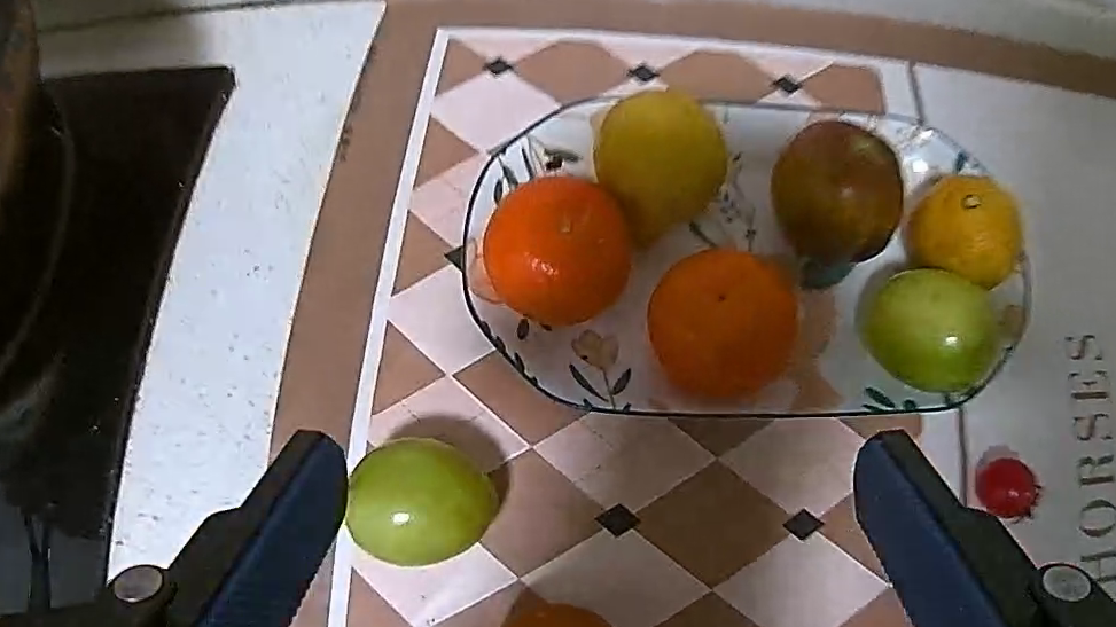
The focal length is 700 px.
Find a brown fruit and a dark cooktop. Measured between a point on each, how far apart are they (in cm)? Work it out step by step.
Brown fruit: pixel (836, 182), depth ≈ 28.6 cm
Dark cooktop: pixel (15, 488), depth ≈ 27.1 cm
Difference across the image ≈ 45.3 cm
Depth difference = 28.6 − 27.1 = 1.5 cm
Straight-line distance = √(difference across the image² + depth difference²) = √(45.3² + 1.5²) = 45.3 cm
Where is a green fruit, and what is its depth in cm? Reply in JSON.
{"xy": [422, 503], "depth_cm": 24.5}
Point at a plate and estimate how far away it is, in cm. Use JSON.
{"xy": [594, 363], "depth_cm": 30.4}
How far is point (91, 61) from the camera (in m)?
0.40
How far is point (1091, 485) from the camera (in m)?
0.28
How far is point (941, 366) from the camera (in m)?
0.26
